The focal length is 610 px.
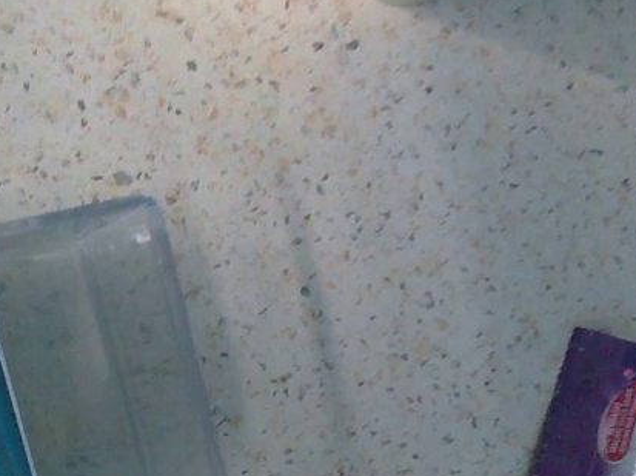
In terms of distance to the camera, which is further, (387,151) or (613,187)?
(613,187)

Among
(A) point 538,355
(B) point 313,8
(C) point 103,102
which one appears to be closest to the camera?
(C) point 103,102

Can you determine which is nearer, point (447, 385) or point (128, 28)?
point (128, 28)

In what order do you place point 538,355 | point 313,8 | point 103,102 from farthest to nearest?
point 538,355 > point 313,8 > point 103,102

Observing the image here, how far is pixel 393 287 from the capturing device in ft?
0.65

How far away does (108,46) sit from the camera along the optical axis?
0.17 meters

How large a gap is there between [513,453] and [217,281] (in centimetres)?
12.2

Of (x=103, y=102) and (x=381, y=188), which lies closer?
(x=103, y=102)

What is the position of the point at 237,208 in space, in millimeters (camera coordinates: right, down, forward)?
(-24, -8, 182)

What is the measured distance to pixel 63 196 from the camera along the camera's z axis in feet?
0.54

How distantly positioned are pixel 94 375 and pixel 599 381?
17.1 centimetres

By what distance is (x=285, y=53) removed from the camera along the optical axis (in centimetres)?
19.0

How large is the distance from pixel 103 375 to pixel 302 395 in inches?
2.33

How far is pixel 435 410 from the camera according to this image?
199 millimetres

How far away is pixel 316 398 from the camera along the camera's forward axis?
185mm

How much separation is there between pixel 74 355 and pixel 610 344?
18.1 cm

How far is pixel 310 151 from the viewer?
0.626 ft

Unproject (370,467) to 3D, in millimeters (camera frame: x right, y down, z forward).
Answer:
(17, 74, 190)

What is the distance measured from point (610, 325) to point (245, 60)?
0.16 m

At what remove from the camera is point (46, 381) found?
0.523 feet

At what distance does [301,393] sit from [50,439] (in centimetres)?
7.2

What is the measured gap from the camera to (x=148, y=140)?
17.4 cm

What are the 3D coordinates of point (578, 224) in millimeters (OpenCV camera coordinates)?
(97, -5, 225)
